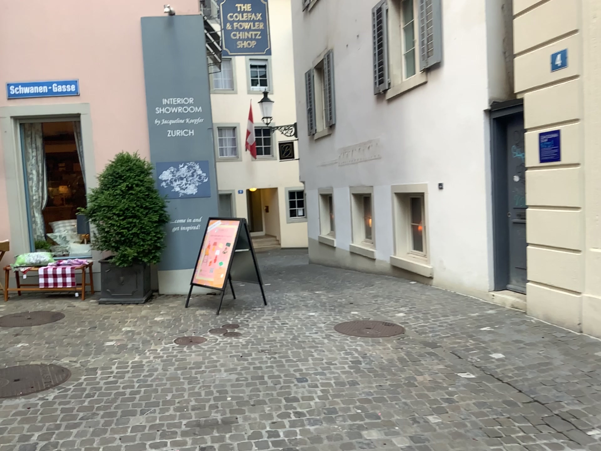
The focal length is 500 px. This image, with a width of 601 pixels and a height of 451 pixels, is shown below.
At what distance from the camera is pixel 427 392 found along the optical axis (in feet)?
10.9

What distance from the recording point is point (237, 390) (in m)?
3.35

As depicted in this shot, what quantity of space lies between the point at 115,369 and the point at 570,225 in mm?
4055

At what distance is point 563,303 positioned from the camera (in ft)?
15.1

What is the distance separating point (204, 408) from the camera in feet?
10.0

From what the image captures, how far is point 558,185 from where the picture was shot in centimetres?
476

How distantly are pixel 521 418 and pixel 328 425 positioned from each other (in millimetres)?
1150

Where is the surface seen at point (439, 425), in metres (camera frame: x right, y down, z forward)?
(0.82, 1.14, 2.87)

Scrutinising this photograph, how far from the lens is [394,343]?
442 centimetres

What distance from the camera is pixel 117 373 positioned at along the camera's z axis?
3.67 m

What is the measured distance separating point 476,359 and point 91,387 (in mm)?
2851

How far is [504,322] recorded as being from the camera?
4945 mm

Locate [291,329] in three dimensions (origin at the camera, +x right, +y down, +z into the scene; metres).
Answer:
(-0.04, 1.01, 4.89)

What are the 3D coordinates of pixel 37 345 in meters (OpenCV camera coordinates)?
(-2.27, 1.05, 4.41)

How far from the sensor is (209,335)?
15.2ft
